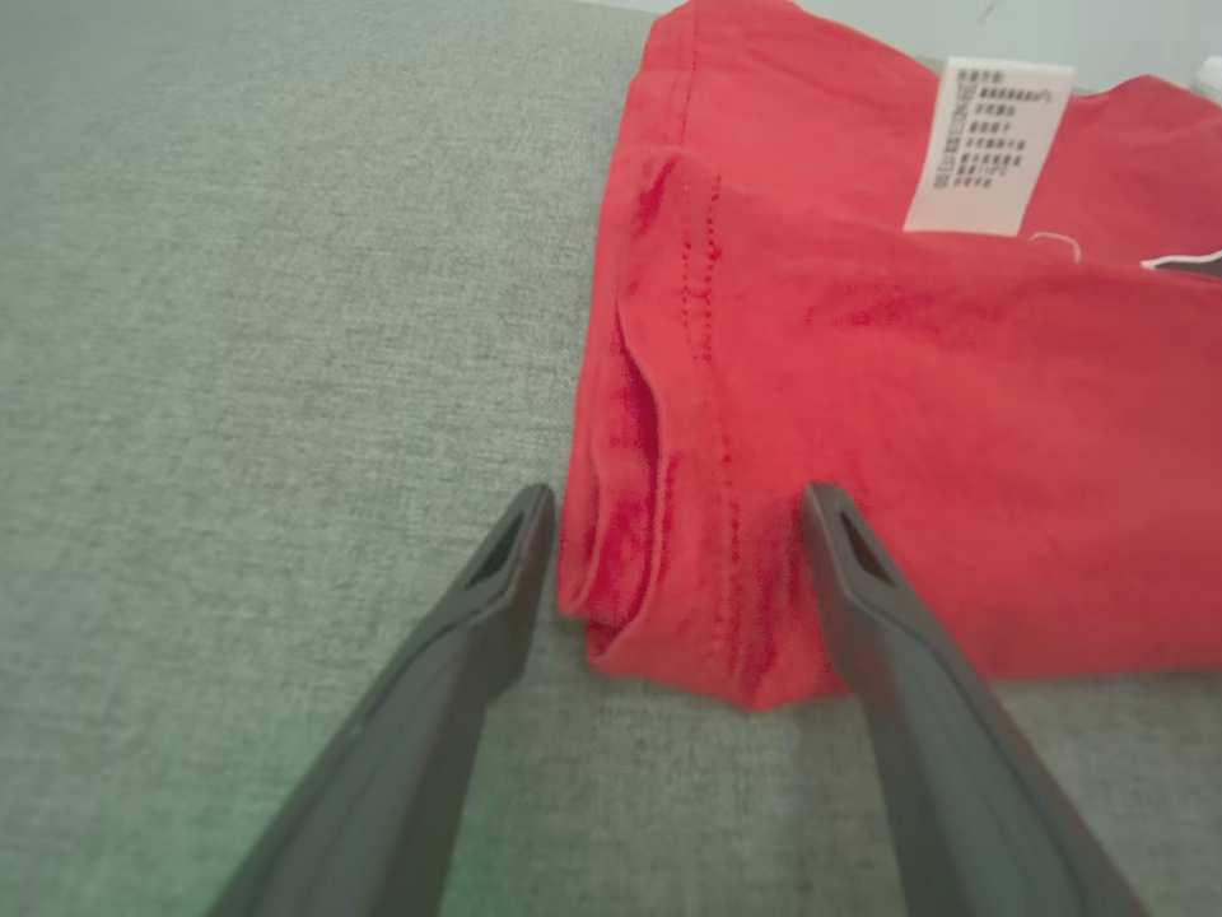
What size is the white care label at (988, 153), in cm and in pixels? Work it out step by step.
Actual size ~ 3.5 cm
Edges: (969, 232), (1011, 61)
Size in the image = sqrt((1011 - 969)**2 + (232 - 61)**2) = 176 px
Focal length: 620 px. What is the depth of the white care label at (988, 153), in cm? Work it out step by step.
Distance = focal length * actual size / size in the image = 620 * 3.5 / 176 = 12.3 cm
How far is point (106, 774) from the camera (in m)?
0.08
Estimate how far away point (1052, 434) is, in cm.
11.8
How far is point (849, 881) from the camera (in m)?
0.08
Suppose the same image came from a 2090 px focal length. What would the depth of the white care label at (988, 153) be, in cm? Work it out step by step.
Distance = focal length * actual size / size in the image = 2090 * 3.5 / 176 = 41.6 cm
